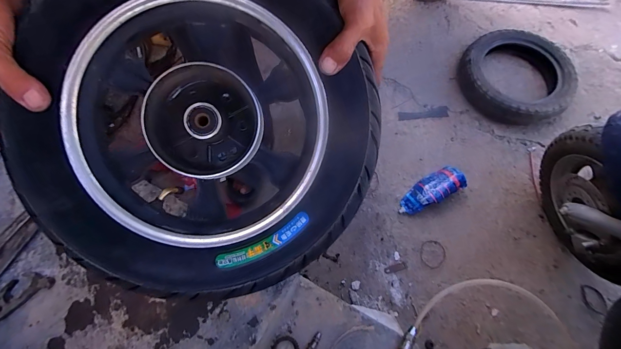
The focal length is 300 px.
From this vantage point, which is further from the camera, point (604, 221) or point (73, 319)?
point (604, 221)

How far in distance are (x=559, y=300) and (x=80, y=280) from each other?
115.4 centimetres

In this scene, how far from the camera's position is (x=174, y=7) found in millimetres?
319

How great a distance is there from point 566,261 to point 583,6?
3.759 feet

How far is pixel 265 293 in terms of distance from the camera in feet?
1.65

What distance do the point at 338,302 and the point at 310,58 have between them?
486 millimetres

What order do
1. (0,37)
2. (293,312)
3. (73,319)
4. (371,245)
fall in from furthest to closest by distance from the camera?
(371,245)
(293,312)
(73,319)
(0,37)

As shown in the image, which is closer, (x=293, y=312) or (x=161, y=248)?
(x=161, y=248)

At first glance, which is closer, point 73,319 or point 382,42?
point 382,42

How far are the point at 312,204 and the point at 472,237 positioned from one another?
30.69 inches

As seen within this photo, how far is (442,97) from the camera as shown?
111.8cm

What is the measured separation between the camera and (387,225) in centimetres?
92.9

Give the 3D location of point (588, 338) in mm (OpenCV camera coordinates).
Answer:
(730, 429, 796)

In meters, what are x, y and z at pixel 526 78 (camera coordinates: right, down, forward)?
(0.831, -0.368, 1.166)

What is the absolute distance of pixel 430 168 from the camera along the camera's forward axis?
39.09 inches

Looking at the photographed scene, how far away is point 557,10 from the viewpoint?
1.29m

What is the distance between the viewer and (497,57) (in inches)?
46.40

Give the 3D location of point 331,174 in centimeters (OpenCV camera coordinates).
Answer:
(2.3, 0.0, 33.5)

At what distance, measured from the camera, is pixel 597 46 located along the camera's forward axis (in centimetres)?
119.7

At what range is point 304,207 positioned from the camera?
1.092 ft

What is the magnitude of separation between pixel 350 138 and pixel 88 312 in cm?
50.5

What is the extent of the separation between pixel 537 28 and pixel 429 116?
2.135ft

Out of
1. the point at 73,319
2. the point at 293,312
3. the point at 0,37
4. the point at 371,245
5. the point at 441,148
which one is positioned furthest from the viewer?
the point at 441,148
